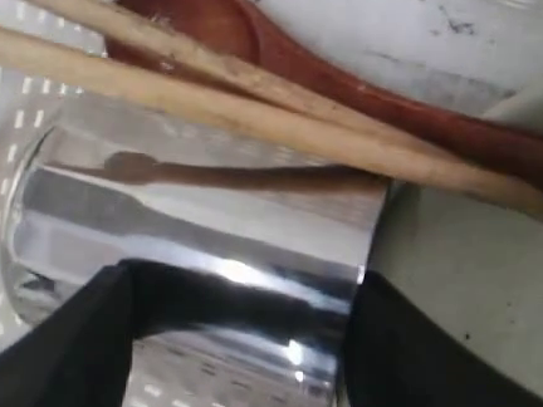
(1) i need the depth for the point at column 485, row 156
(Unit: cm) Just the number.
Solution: 14.0
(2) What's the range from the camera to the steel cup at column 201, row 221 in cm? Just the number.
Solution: 12.1
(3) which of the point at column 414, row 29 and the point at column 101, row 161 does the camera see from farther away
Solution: point at column 414, row 29
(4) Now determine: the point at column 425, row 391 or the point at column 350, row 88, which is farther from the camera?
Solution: point at column 350, row 88
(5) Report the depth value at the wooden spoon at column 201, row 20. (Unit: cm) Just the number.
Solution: 17.3
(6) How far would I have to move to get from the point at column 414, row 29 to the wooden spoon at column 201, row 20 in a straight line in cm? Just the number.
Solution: 5.8
